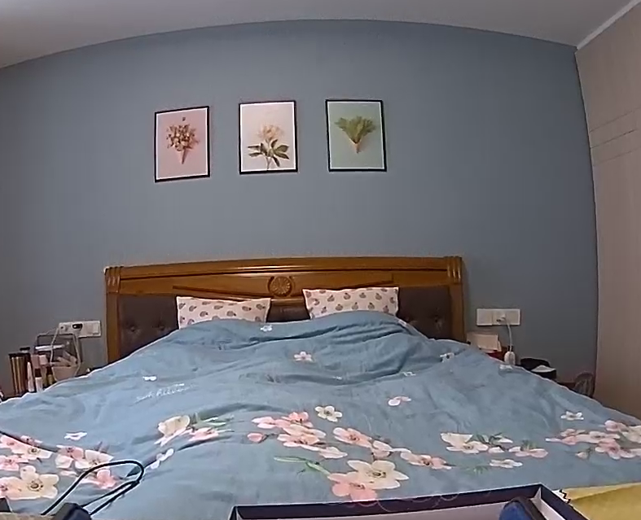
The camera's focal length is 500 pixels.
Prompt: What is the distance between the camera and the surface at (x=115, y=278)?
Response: ~8.0 feet

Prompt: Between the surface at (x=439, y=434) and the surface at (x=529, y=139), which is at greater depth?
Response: The surface at (x=529, y=139)

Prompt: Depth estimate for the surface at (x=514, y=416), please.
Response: ~3.6 feet

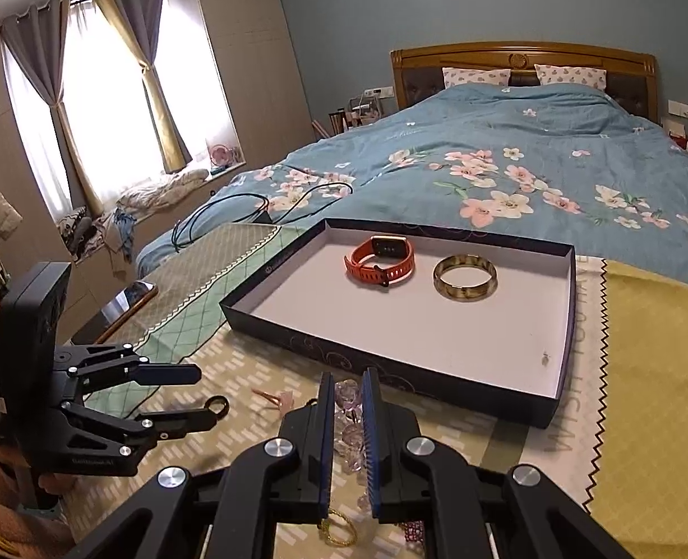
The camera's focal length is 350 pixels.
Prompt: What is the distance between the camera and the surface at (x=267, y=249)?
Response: ~1.5 feet

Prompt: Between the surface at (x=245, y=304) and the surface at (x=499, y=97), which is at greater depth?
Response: The surface at (x=499, y=97)

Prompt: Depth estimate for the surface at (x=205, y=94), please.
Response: ~7.4 feet

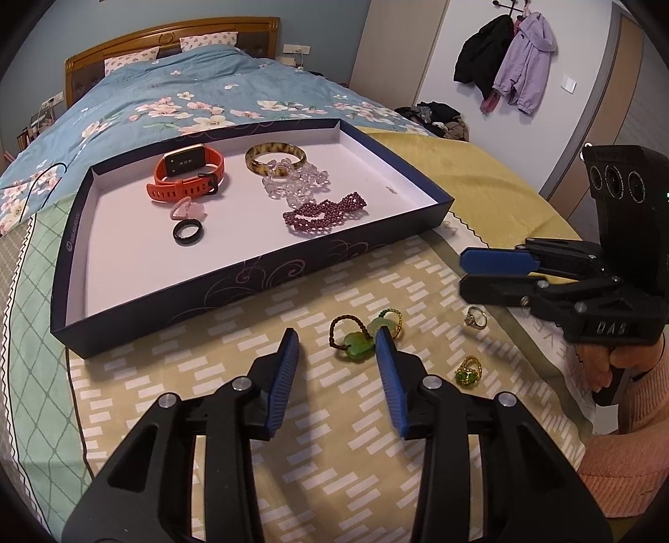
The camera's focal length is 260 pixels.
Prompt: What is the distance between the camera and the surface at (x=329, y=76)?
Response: ~6.6 feet

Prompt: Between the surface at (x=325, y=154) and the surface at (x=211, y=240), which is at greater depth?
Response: The surface at (x=325, y=154)

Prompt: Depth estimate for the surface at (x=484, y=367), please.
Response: ~0.5 feet

